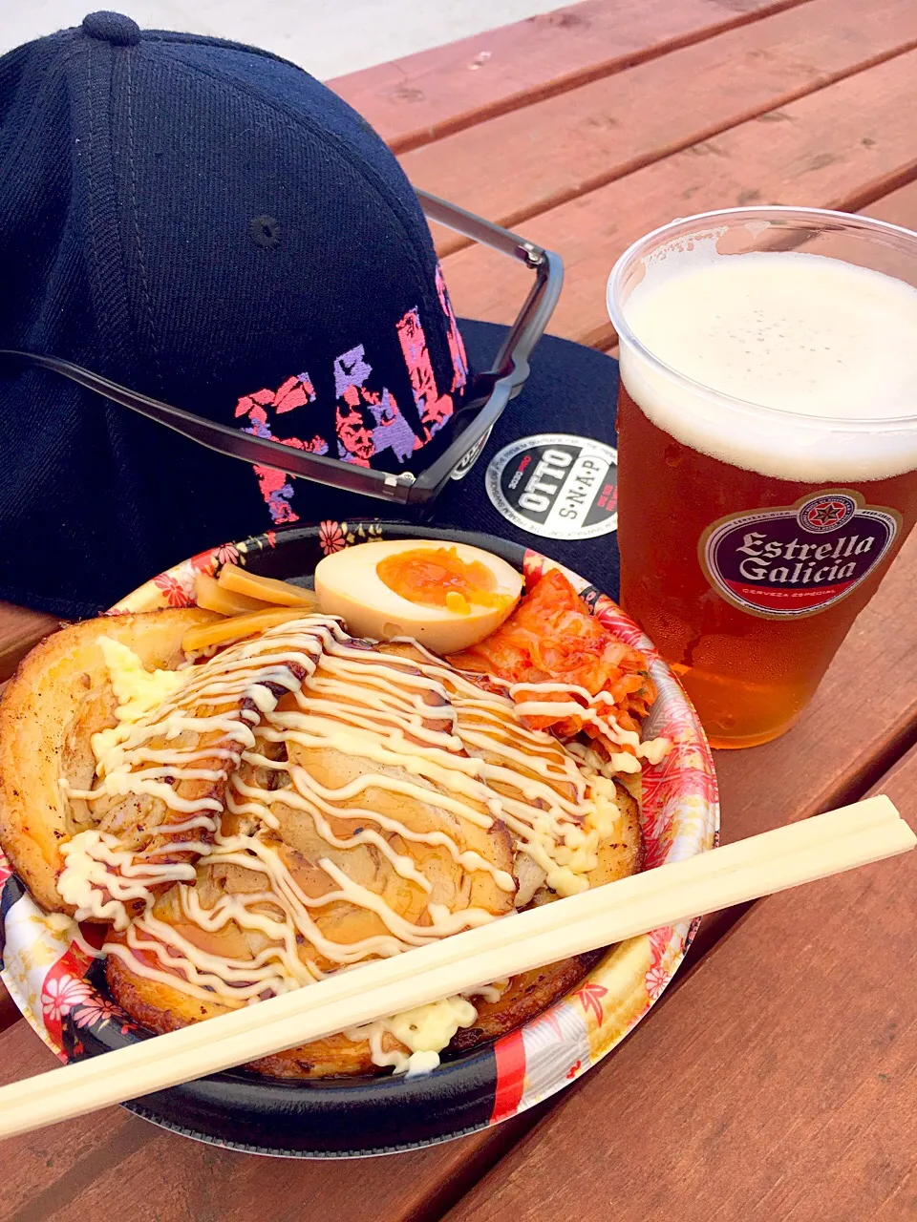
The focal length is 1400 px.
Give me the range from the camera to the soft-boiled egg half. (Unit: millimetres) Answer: From the lens, the soft-boiled egg half is about 379 mm away.
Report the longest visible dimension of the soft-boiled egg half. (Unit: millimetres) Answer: The longest visible dimension of the soft-boiled egg half is 54 mm.
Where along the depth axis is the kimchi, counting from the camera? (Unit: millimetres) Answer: Relative to the camera, the kimchi sits at a depth of 362 mm.
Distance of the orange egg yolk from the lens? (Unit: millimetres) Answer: The estimated depth of the orange egg yolk from the camera is 381 mm.
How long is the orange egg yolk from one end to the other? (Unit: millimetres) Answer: A ruler laid along the orange egg yolk would read about 38 mm.
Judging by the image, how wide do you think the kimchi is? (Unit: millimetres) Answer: Edge to edge, the kimchi spans 43 mm.
